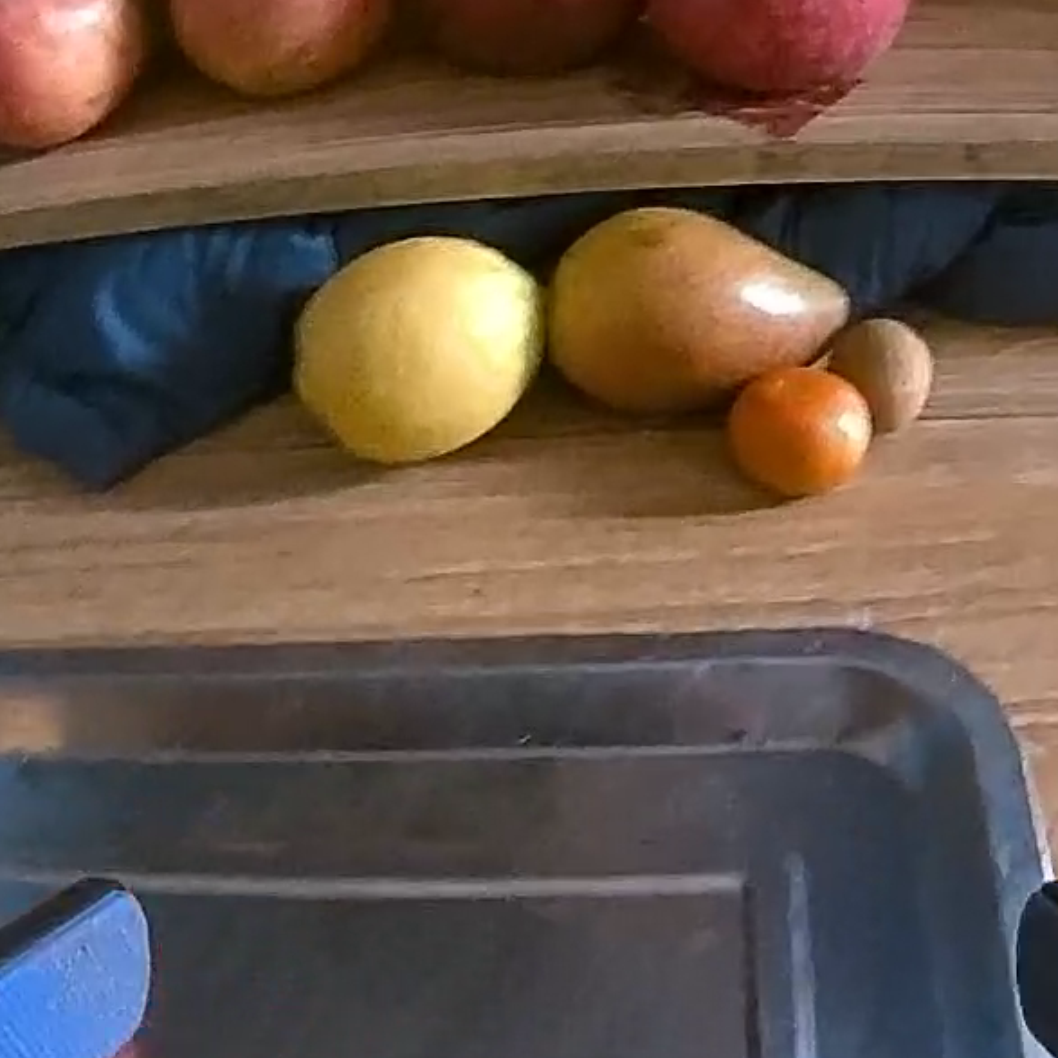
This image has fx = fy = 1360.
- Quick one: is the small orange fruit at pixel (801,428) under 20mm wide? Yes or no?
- no
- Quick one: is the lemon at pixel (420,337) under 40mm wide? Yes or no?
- no
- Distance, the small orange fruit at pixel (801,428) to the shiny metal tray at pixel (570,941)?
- Straight line: 132mm.
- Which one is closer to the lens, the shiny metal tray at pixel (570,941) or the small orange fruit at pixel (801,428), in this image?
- The shiny metal tray, I think.
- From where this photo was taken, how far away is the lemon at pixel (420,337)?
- 311mm or so.
